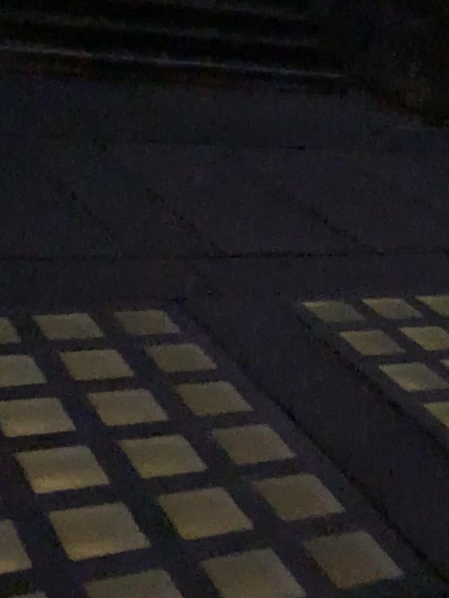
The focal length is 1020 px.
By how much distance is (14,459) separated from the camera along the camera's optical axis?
2.61 m

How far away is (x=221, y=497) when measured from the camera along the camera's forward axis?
257cm

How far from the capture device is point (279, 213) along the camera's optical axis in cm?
492

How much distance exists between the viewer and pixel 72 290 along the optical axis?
369 centimetres

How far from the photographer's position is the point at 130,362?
10.5 feet

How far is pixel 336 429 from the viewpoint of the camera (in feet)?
9.76

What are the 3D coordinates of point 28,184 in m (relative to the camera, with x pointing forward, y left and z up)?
(4.68, 0.87, 0.51)

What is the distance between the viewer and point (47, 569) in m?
2.21

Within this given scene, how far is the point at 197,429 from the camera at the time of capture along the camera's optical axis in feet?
9.42

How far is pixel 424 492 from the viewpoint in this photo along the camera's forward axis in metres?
2.70
